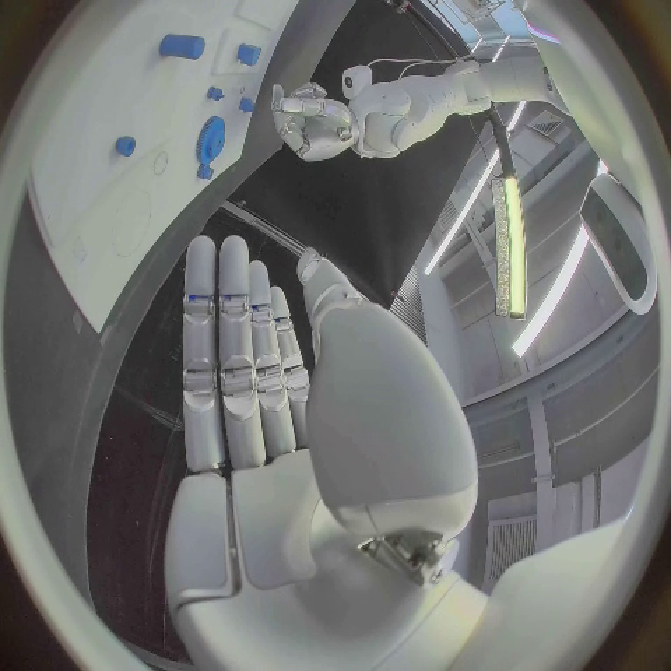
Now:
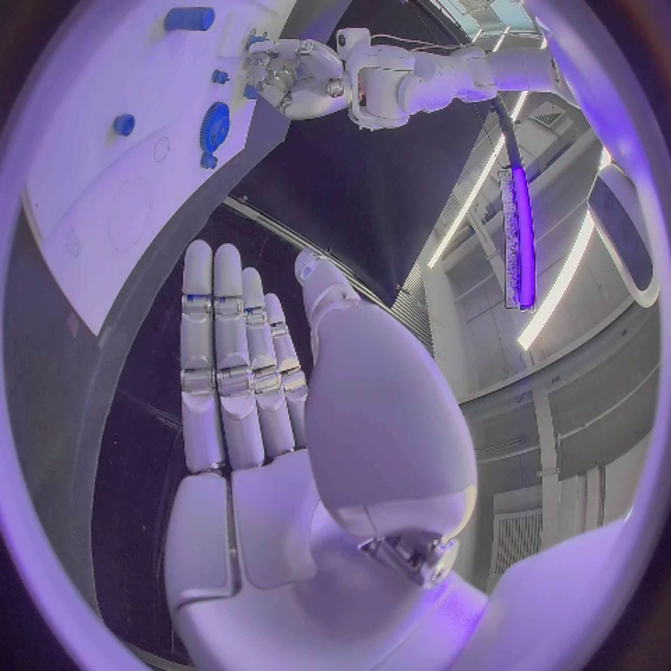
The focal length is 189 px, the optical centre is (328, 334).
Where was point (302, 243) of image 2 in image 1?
[298, 248]
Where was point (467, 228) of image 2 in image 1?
[464, 236]
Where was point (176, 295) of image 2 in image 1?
[174, 297]
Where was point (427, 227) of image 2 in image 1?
[422, 234]
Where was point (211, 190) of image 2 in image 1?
[209, 198]
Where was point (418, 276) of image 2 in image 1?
[414, 283]
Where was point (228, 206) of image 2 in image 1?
[226, 210]
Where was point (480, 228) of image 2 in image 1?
[477, 236]
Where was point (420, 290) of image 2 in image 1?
[416, 297]
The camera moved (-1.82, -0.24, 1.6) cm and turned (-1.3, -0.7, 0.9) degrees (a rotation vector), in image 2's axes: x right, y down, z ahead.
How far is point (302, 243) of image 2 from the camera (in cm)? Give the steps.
Match in image 1: (298, 248)
Lens distortion: too large to triangulate
Estimated depth ≈ 95.4 cm
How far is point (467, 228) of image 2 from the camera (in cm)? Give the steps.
Match in image 1: (464, 236)
Lens distortion: too large to triangulate
Estimated depth ≈ 260.8 cm
